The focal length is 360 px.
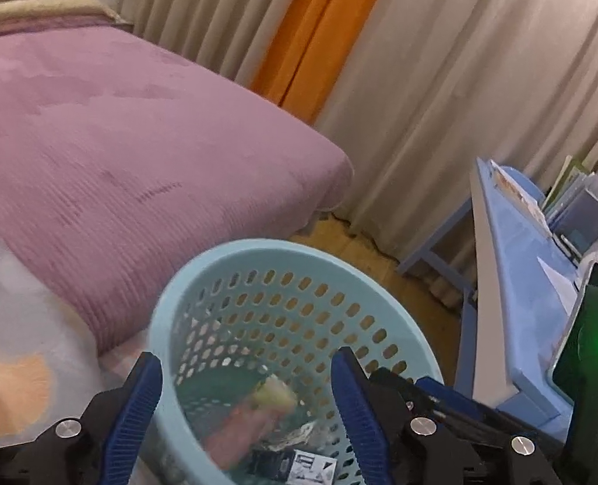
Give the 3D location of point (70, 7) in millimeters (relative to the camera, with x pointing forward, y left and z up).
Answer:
(1148, 998, 1137)

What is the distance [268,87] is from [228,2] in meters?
0.568

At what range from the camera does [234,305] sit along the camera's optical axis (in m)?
0.357

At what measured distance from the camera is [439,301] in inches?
74.66

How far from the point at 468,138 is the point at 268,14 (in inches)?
46.01

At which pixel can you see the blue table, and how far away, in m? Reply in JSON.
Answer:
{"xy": [516, 291], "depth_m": 0.509}

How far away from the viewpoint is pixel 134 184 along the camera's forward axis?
0.585 meters

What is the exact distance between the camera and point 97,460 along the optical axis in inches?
2.25

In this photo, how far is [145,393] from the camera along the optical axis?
88mm

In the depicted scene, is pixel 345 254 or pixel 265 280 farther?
pixel 345 254

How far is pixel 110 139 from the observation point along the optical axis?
25.66 inches

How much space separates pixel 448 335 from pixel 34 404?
1863 millimetres

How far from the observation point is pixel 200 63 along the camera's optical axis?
1.873 m

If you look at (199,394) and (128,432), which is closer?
(128,432)

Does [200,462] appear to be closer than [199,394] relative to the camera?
Yes

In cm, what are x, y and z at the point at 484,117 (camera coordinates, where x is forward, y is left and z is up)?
(145.7, -88.1, 58.9)

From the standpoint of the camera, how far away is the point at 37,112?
0.614 meters

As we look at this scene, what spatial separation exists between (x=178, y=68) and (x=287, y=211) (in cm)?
76.4
